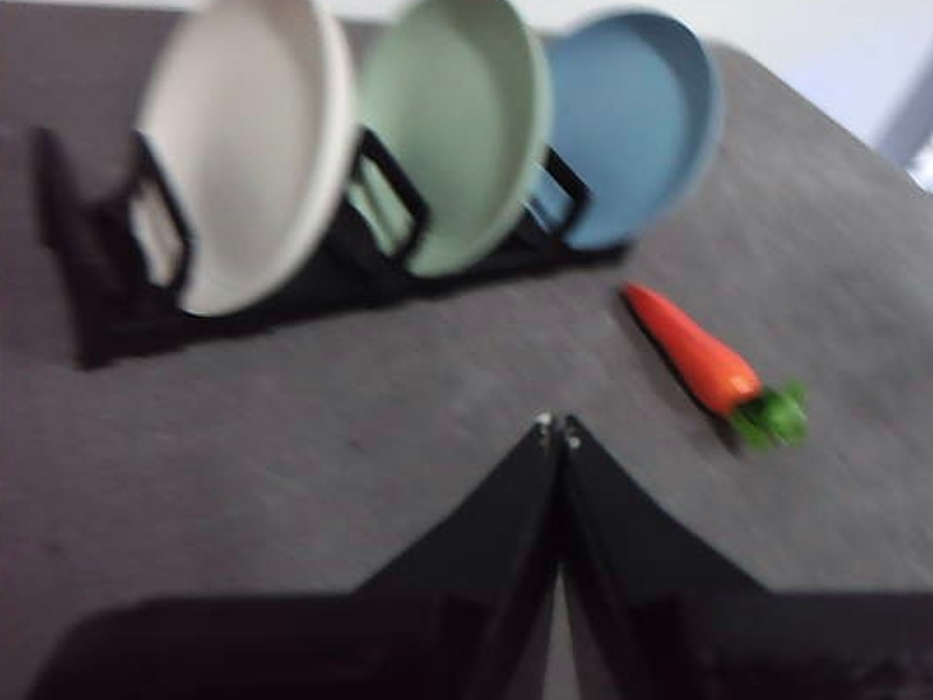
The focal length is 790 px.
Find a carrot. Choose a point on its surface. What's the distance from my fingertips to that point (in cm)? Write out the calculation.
Where the fingertips would meet: at (557, 443), depth ≈ 13.3 cm
Carrot: at (766, 417), depth ≈ 52.9 cm
Ahead = object depth - fingertip depth = 52.9 - 13.3 = 39.6 cm
Right of the fingertips ≈ 14.0 cm
Down from the fingertips ≈ 6.2 cm
Straight-line distance = √(ahead² + right² + down²) = √(39.6² + 14.0² + 6.2²) = 42.5 cm
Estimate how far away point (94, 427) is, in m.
0.406
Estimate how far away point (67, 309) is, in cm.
45.3
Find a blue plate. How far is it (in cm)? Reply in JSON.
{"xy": [636, 80], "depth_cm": 64.2}
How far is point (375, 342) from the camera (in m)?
0.512
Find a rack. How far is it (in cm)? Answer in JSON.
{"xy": [129, 316], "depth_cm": 43.6}
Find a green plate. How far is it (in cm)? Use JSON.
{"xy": [453, 80], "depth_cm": 56.9}
